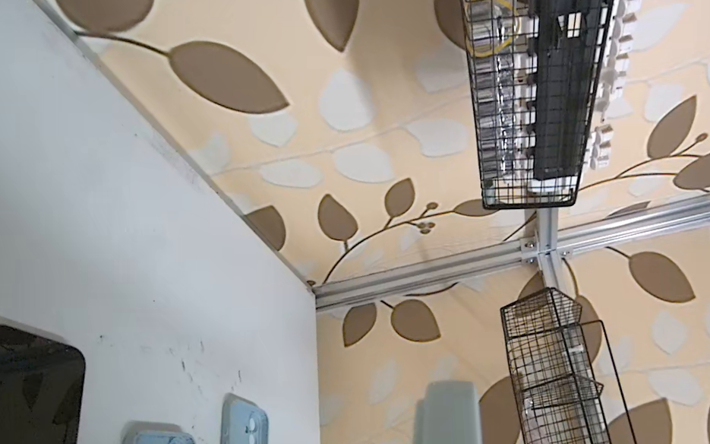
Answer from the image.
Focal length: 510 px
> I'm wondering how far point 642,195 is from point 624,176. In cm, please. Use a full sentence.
The actual distance between point 624,176 and point 642,195 is close to 7.0 centimetres.
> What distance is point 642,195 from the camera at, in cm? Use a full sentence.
The z-distance from the camera to point 642,195 is 76.4 centimetres.
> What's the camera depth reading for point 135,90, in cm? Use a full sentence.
Looking through the camera, point 135,90 is about 59.0 centimetres away.
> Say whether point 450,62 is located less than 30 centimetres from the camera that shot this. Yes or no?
no
